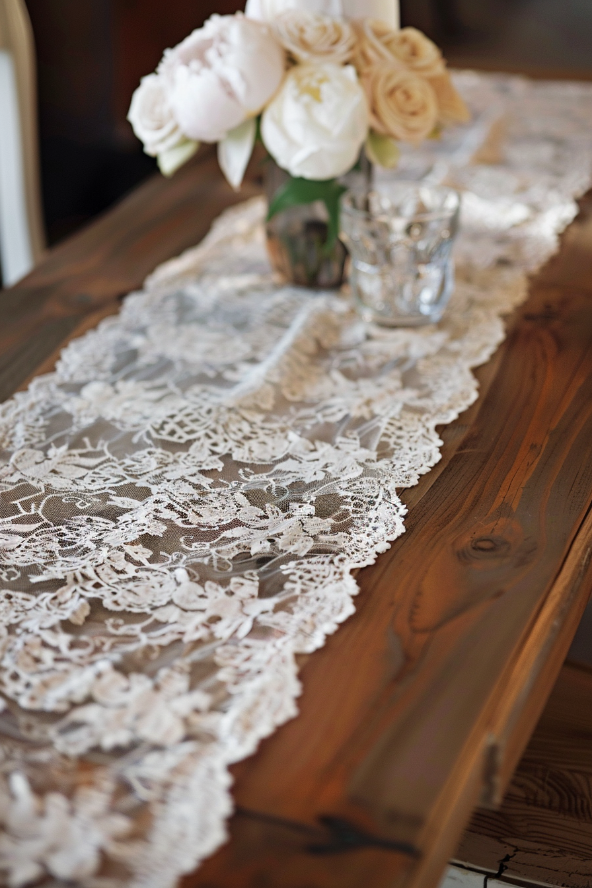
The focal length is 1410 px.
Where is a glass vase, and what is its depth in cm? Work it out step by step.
Location: (302, 240)
Opposite edges: (265, 163), (327, 289)
Apparent span = sqrt((327 - 265)**2 + (289 - 163)**2) = 140 px
Real span ~ 10.0 cm
Depth = focal length * real span / apparent span = 1410 * 10.0 / 140 = 100.7 cm
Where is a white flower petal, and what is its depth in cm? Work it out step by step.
Location: (237, 152)
Opposite edges: (228, 182), (246, 120)
Apparent span = sqrt((246 - 228)**2 + (182 - 120)**2) = 65 px
Real span ~ 4.4 cm
Depth = focal length * real span / apparent span = 1410 * 4.4 / 65 = 95.4 cm
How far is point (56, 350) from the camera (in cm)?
94.5
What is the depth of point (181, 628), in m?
0.708
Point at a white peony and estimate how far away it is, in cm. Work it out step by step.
Location: (222, 75)
Opposite edges: (178, 123), (266, 25)
Apparent span = sqrt((266 - 178)**2 + (123 - 25)**2) = 132 px
Real span ~ 8.5 cm
Depth = focal length * real span / apparent span = 1410 * 8.5 / 132 = 90.8 cm
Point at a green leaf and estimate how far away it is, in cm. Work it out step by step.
Location: (310, 196)
Opposite edges: (278, 188), (338, 212)
Apparent span = sqrt((338 - 278)**2 + (212 - 188)**2) = 65 px
Real span ~ 4.4 cm
Depth = focal length * real span / apparent span = 1410 * 4.4 / 65 = 95.4 cm
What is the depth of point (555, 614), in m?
0.714
